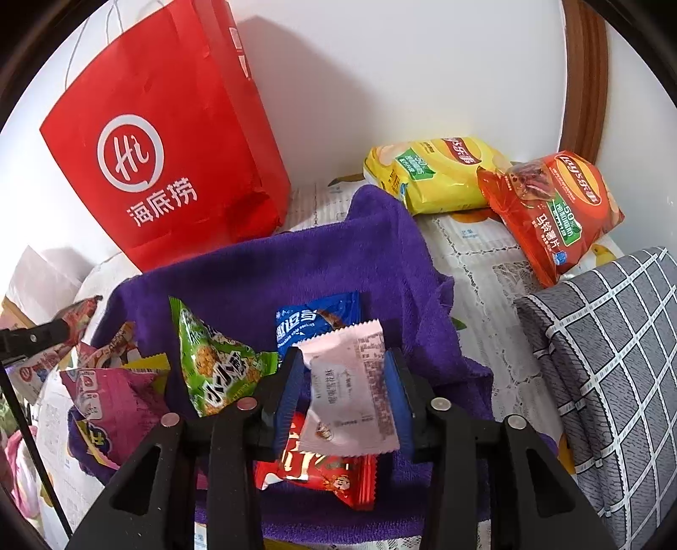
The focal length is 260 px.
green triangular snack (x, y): column 216, row 364
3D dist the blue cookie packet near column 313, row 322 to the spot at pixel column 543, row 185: 22 cm
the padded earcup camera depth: Padded earcup not found
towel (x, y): column 296, row 271
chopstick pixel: Chopstick not found
